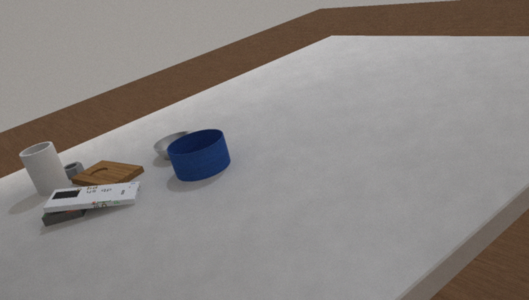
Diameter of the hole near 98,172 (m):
0.032
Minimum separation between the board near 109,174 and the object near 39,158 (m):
0.006
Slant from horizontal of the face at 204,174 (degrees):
88
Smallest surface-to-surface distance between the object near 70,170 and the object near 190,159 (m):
0.206
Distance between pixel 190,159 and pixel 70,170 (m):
0.272
